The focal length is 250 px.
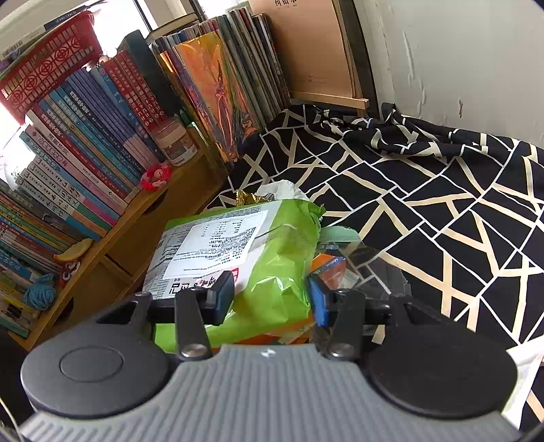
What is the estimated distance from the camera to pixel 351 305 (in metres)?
0.078

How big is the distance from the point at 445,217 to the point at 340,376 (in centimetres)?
26.3

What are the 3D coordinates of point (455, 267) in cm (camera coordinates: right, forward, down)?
(18.2, 19.6, 4.9)

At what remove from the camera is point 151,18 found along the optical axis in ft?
1.310

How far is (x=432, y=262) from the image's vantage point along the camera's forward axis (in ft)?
0.694

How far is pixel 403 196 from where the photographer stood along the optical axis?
0.280 meters

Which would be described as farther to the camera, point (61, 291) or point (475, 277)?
point (61, 291)

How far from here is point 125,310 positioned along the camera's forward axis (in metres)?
0.073

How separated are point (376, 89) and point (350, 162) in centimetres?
13.9

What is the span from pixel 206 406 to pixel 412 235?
260mm

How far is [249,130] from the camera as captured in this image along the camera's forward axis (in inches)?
16.22

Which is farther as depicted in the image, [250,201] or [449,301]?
[250,201]

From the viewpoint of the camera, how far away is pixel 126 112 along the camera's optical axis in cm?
31.8

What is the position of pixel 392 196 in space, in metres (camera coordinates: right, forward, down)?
(0.151, 0.286, -0.026)

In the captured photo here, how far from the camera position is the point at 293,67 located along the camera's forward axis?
39.6 cm

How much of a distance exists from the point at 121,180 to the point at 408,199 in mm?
403

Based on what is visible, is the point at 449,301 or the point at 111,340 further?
the point at 449,301
